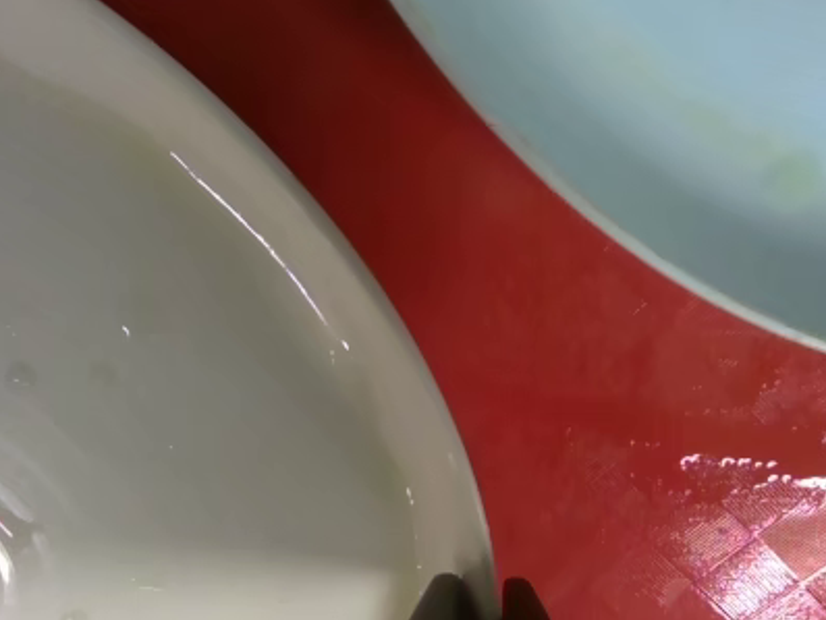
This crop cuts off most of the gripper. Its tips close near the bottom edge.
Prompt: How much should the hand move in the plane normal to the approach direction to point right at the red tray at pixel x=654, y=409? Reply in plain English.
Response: The move is 2.6 cm to the right and 2.3 cm up.

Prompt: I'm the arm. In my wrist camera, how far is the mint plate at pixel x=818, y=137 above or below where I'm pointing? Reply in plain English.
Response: That's 6.2 cm up, gripper frame.

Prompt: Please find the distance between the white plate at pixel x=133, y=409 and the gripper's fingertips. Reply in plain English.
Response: That's about 5.7 cm.

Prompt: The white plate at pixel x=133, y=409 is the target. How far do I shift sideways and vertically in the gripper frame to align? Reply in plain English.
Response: The sideways and vertical offset from the gripper's axis to the white plate at pixel x=133, y=409 is 4.9 cm to the left and 2.5 cm up.

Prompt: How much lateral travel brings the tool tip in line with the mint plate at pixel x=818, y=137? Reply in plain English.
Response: 4.2 cm to the right, roughly.

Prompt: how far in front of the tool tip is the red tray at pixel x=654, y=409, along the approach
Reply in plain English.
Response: Still 1.7 cm.

